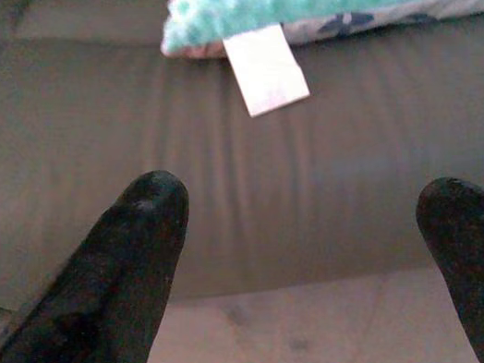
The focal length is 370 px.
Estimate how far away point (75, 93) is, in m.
0.306
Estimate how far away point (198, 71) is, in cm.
30.0
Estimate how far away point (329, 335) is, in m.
0.615
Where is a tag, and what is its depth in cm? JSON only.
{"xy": [266, 80], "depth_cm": 28.1}
